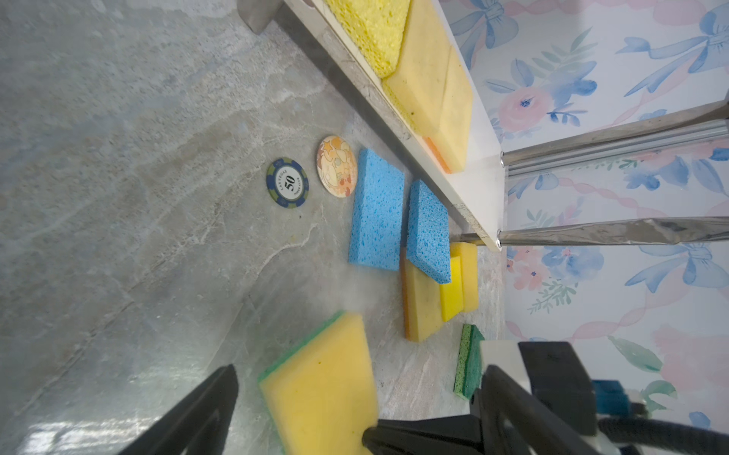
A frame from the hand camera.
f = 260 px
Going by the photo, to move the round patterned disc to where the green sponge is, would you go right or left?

right

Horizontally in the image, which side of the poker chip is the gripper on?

right

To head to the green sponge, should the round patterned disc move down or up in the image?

down

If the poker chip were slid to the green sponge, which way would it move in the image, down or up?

down

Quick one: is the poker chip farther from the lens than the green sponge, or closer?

closer

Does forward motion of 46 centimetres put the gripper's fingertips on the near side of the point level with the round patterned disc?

No

